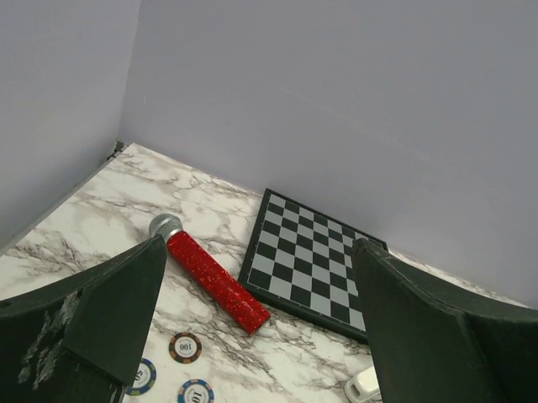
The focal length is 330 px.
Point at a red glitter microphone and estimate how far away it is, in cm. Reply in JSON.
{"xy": [217, 281], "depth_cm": 46.1}
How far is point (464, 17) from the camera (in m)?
0.565
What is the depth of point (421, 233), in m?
0.797
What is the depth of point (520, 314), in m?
0.064
